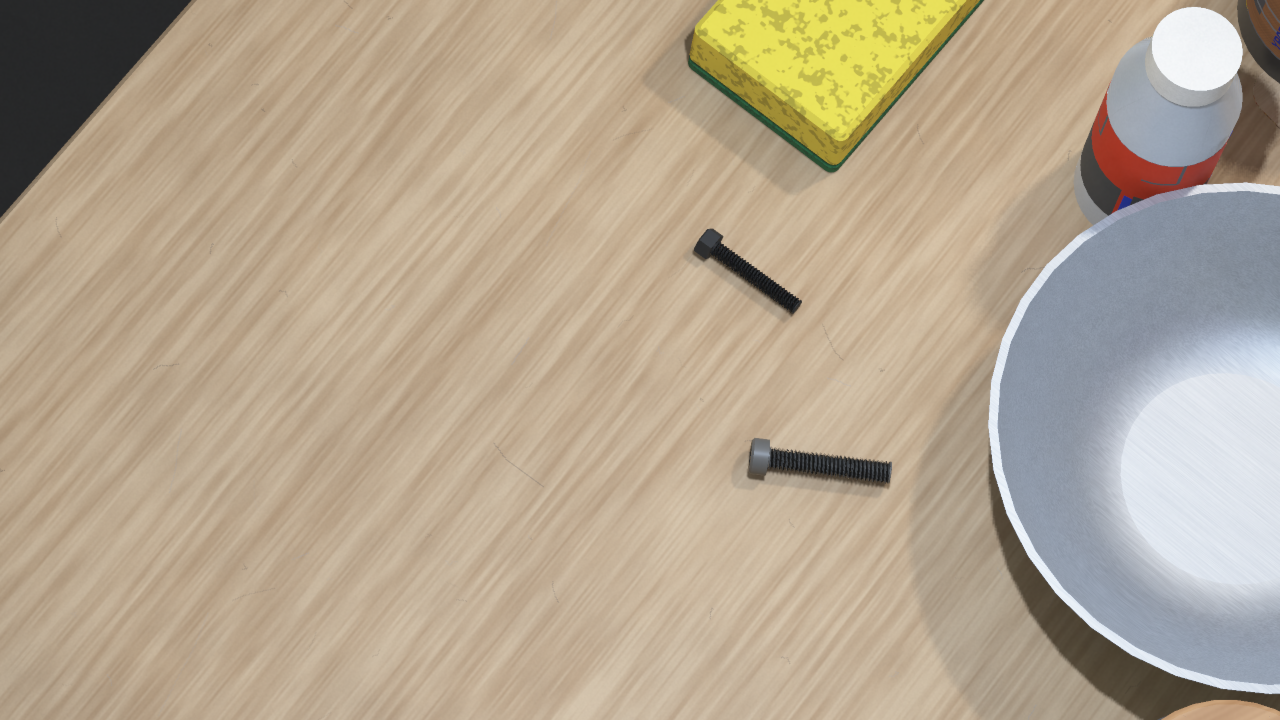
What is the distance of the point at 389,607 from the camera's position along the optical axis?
1.572 metres

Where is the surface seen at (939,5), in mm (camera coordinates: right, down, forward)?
(104, -123, 1632)

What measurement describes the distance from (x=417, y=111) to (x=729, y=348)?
0.138 m

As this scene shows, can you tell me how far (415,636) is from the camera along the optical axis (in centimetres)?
156.9

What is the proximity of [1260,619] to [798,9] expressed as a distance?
26.3 centimetres

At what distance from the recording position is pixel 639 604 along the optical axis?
5.181 ft

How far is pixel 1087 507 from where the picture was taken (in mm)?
1595

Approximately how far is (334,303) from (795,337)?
159mm

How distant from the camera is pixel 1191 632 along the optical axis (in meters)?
1.575

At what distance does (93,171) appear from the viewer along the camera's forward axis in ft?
5.313

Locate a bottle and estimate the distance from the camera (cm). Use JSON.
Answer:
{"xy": [1163, 114], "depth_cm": 155.3}

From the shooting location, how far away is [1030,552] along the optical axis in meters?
1.543

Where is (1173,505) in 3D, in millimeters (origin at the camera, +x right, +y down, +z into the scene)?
(182, 50, 1602)

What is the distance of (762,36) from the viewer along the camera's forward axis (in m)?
1.622

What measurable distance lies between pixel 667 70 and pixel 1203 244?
0.197 metres
